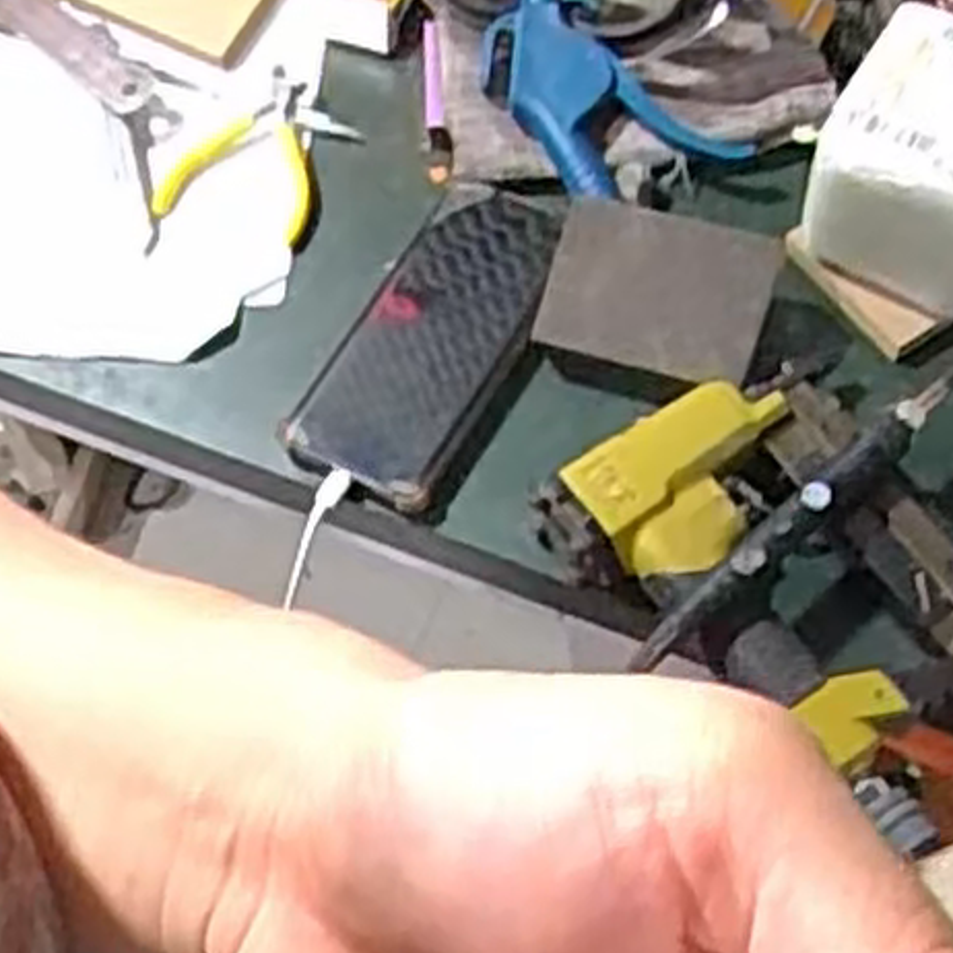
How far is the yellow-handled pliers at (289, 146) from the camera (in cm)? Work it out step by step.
Edges: (163, 142), (358, 141)
True size parallel to the image plane ≈ 9.8 cm
Size in pixels = sqrt((358 - 163)^2 + (142 - 141)^2) = 195 px
Focal length ≈ 1520 px
Depth = focal length * true size / size in pixels = 1520 * 9.8 / 195 = 76.4 cm
